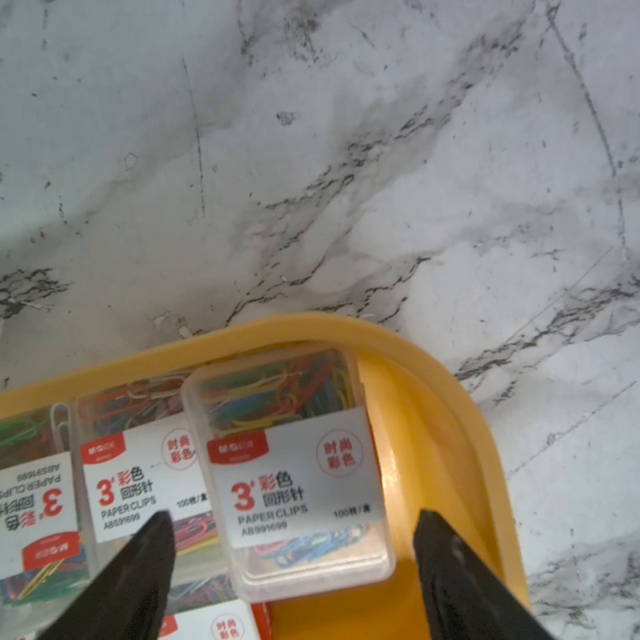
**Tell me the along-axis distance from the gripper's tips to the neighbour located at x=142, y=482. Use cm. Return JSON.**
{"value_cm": 1.9}

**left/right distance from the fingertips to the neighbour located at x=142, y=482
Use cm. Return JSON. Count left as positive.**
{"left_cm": 4.7}

